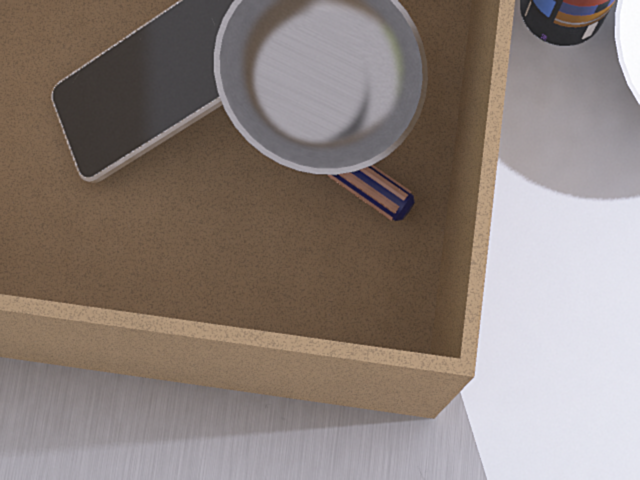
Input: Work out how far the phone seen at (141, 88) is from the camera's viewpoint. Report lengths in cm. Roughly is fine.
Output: 66 cm.
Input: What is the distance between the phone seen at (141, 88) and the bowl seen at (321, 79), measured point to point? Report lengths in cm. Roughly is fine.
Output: 11 cm.
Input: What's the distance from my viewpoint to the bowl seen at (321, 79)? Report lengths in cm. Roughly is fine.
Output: 63 cm.
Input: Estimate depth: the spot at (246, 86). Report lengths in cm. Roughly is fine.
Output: 62 cm.
